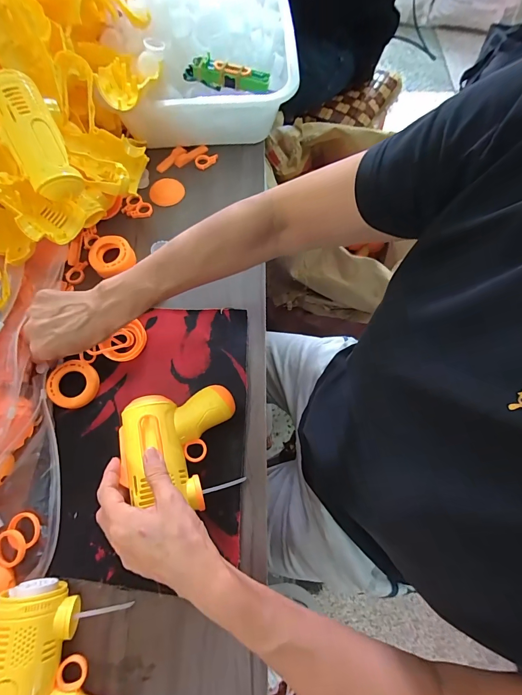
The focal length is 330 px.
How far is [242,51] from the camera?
0.512 metres

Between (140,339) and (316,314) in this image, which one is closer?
(140,339)

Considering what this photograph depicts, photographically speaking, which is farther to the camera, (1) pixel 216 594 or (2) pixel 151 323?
(2) pixel 151 323

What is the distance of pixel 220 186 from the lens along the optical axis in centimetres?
53.6

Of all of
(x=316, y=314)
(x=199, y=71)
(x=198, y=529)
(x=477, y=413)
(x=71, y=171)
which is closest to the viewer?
(x=477, y=413)

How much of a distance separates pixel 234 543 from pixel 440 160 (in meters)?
0.369

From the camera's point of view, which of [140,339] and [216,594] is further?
[140,339]

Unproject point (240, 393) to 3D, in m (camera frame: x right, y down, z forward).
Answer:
(-0.027, 0.056, 0.393)

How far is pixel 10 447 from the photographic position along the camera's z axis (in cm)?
34.0

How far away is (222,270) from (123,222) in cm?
23.3

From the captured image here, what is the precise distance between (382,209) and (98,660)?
46.9 cm

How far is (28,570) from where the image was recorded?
30.7cm

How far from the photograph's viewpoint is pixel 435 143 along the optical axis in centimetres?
23.6

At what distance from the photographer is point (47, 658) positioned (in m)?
0.255

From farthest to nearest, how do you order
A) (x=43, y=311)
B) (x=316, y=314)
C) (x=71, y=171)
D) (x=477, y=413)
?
1. (x=316, y=314)
2. (x=71, y=171)
3. (x=43, y=311)
4. (x=477, y=413)

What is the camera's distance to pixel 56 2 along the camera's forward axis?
44.0 centimetres

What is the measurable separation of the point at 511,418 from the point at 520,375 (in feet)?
0.075

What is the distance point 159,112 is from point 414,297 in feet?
1.482

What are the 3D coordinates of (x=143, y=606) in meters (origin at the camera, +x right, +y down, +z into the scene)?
(-0.117, 0.257, 0.307)

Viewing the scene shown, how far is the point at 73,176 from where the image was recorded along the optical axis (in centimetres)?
36.9

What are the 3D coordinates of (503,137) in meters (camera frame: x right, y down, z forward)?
(0.134, -0.116, 0.201)

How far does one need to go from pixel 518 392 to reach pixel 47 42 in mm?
589

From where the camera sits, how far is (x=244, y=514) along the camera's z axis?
0.344 metres
